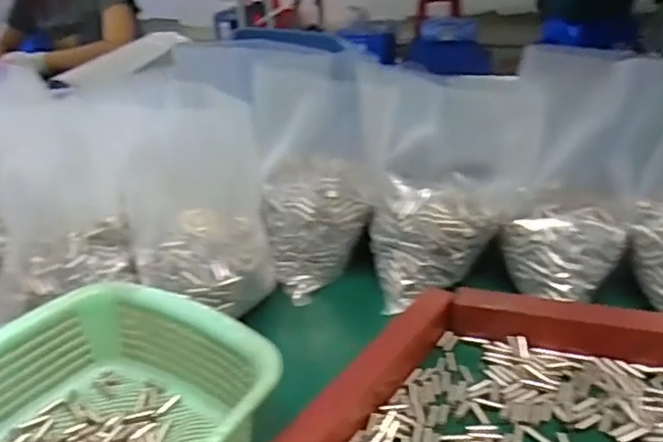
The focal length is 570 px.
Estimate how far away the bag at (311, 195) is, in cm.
59.0
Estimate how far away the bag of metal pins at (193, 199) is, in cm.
53.0
